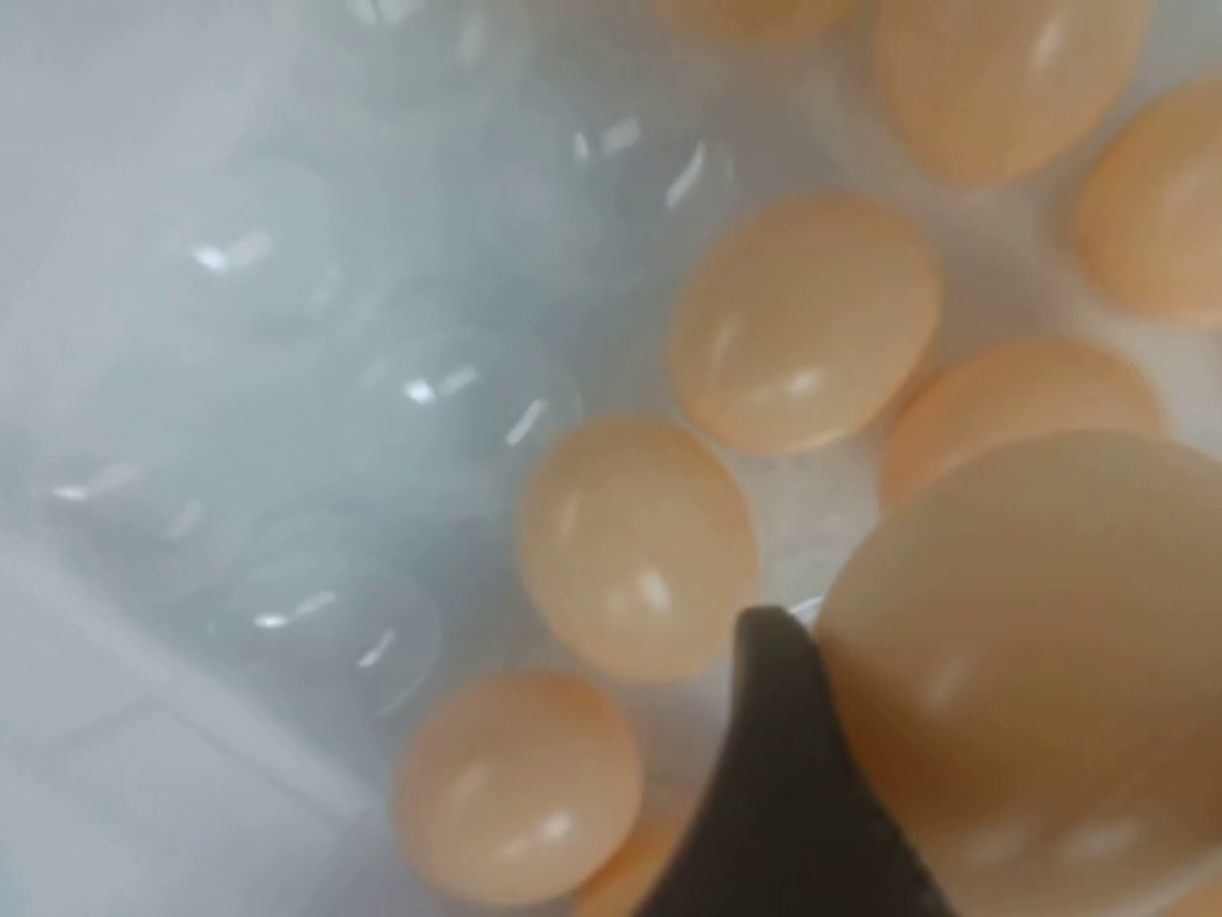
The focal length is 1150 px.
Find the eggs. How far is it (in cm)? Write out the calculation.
Location: (634, 543)
Edges: (636, 417), (636, 681)
Apparent span = 681 - 417 = 264 px
Actual span ≈ 5.1 cm
Distance from the camera = focal length · actual span / apparent span = 1150 · 5.1 / 264 = 22.2 cm
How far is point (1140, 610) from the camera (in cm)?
10.3
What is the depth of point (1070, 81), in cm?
20.0
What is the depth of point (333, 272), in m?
0.25
